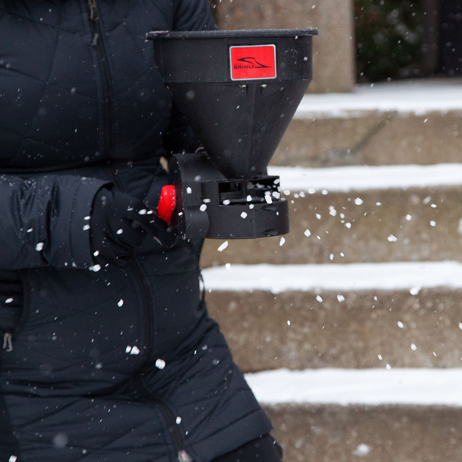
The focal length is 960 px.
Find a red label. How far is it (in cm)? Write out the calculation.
Location: (252, 62)
Opposite edges: (230, 64), (275, 60)
Span in pixels = sqrt((275 - 230)^2 + (64 - 60)^2) = 45 px
Real span: about 5.3 cm
Distance = focal length * real span / span in pixels = 960 * 5.3 / 45 = 113.1 cm
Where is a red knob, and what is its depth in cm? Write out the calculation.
Location: (166, 203)
Opposite edges: (165, 222), (169, 184)
Span in pixels = sqrt((169 - 165)^2 + (222 - 184)^2) = 38 px
Real span: about 4.9 cm
Distance = focal length * real span / span in pixels = 960 * 4.9 / 38 = 123.8 cm
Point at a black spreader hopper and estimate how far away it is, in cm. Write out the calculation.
Location: (231, 124)
Opposite edges: (221, 237), (241, 30)
Span in pixels = sqrt((241 - 221)^2 + (237 - 30)^2) = 208 px
Real span: about 25.5 cm
Distance = focal length * real span / span in pixels = 960 * 25.5 / 208 = 117.7 cm
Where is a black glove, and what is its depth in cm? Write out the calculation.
Location: (124, 227)
Opposite edges: (90, 220), (173, 239)
Span in pixels = sqrt((173 - 90)^2 + (239 - 220)^2) = 85 px
Real span: about 10.9 cm
Distance = focal length * real span / span in pixels = 960 * 10.9 / 85 = 123.1 cm
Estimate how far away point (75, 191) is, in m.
1.21
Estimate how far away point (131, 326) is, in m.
1.33
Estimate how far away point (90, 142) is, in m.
1.30
